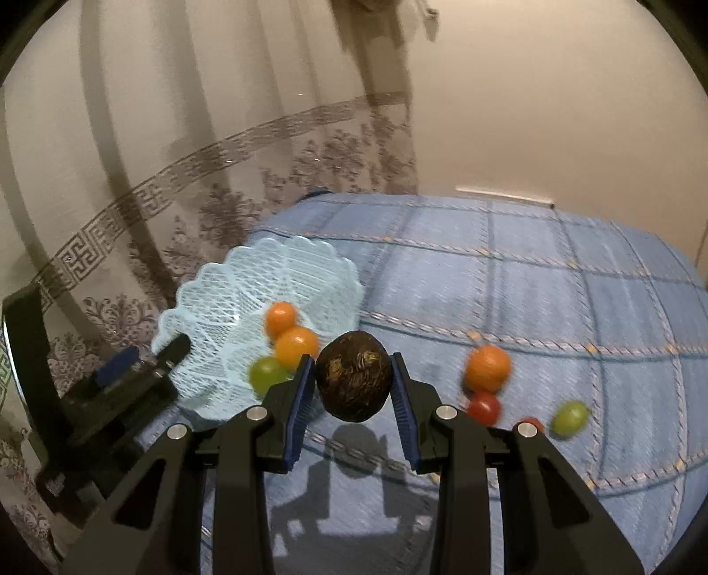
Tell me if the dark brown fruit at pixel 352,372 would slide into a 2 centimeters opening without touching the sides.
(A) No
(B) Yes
(A) No
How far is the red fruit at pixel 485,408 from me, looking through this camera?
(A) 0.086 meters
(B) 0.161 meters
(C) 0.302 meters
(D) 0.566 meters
(B) 0.161 meters
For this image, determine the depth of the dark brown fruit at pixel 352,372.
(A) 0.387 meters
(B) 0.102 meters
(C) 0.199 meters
(B) 0.102 meters
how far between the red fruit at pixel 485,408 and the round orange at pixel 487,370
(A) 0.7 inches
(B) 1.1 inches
(B) 1.1 inches
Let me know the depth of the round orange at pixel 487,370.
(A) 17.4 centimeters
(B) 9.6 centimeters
(A) 17.4 centimeters
